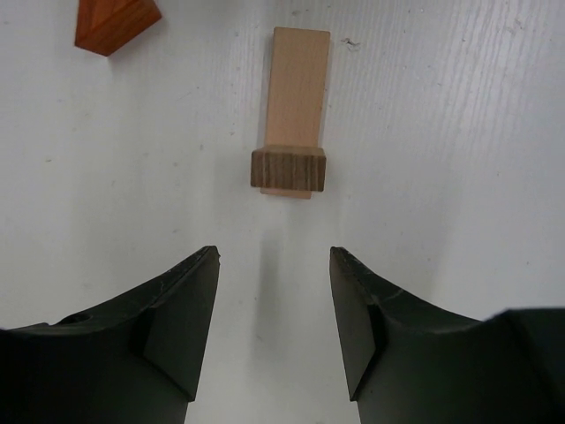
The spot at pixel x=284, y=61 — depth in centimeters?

Approximately 18.1 centimetres.

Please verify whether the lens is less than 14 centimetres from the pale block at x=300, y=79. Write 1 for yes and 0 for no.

0

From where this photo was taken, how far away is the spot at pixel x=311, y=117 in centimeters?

Its depth is about 18.7 centimetres.

